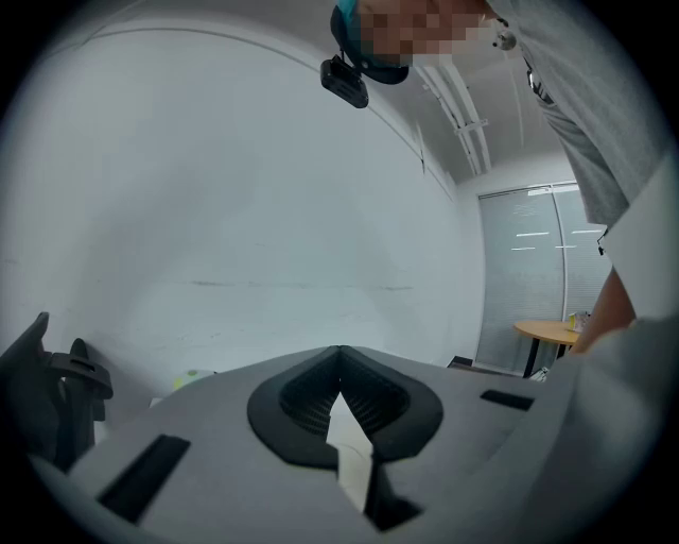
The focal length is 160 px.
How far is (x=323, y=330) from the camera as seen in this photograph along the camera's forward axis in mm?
549

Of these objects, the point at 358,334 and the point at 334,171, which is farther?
the point at 358,334

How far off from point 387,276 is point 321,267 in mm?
406

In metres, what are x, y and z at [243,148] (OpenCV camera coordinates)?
(-0.279, -0.357, 0.359)

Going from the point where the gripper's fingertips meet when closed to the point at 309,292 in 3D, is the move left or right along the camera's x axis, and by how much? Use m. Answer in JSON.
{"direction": "left", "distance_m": 0.105}

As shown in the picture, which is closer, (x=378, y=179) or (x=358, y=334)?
(x=358, y=334)

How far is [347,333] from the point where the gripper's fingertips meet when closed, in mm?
552

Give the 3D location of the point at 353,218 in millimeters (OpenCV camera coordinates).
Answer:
(62, -219, 654)

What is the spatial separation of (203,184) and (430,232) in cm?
143.8

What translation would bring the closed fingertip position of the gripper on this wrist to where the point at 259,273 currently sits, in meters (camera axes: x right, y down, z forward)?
(-0.227, -0.044, 0.303)

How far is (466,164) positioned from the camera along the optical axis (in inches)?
66.63

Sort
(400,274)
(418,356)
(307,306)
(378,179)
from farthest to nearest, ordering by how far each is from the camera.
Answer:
(418,356), (400,274), (378,179), (307,306)

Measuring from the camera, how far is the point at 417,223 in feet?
3.497

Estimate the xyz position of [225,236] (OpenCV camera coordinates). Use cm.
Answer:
(-28.8, -8.6, 35.2)

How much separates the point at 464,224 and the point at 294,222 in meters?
2.312

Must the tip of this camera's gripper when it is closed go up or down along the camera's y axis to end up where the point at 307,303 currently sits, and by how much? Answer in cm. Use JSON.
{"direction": "down", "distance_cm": 5.5}

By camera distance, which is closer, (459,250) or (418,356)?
(418,356)

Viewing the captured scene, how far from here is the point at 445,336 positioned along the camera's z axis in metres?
1.516

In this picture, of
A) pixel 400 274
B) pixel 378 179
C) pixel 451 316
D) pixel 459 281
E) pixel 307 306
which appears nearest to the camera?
pixel 307 306

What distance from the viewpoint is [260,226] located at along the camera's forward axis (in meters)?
0.413

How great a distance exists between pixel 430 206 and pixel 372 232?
3.038 ft

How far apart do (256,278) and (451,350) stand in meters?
2.240

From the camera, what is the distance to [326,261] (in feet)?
1.841

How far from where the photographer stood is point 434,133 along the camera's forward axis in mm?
1633

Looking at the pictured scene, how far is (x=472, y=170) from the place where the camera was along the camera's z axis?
1643mm

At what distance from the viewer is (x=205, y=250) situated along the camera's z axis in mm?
321

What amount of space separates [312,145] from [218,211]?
1.402 ft
